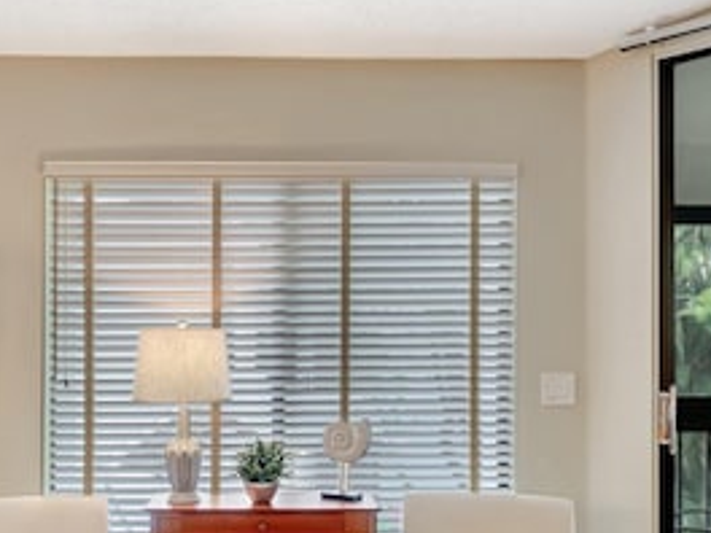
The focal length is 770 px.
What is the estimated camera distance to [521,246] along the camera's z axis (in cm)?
330

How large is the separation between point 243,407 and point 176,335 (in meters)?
0.54

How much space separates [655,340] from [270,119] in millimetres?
1756

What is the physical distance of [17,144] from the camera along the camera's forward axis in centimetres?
310

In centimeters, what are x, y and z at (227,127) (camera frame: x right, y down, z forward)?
(-54, -56, 321)

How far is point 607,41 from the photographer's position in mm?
3225

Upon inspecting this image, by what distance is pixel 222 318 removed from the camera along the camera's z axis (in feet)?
10.4

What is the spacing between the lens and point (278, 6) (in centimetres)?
281

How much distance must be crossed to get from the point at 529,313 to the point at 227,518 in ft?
4.88

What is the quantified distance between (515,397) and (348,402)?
69cm

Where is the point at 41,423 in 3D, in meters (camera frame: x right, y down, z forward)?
(-1.28, 0.64, 2.99)

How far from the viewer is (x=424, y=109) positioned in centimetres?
332

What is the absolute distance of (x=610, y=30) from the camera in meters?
3.13

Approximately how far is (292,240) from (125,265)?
70 centimetres

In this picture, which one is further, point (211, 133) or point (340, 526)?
point (211, 133)

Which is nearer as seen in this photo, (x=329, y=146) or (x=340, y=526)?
(x=340, y=526)

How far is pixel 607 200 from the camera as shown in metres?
3.28

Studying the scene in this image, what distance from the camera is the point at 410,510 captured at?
2795 mm

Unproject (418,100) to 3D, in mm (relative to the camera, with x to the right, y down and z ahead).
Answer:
(243, -669, 3325)

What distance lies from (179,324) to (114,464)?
638 mm
